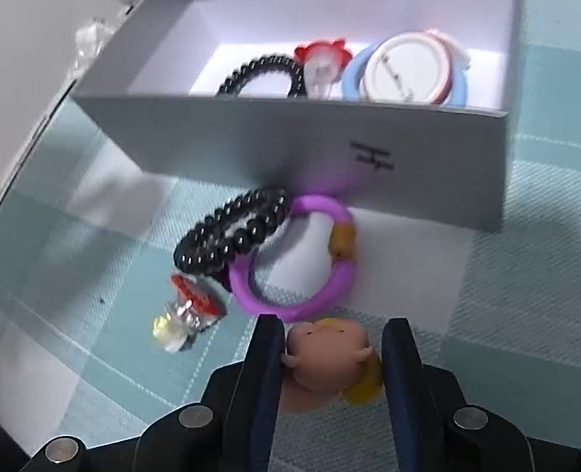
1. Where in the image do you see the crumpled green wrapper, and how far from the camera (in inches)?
not in the image
2. Camera-to-grey open box near (294, 143) range? (in inches) Round it.
6 in
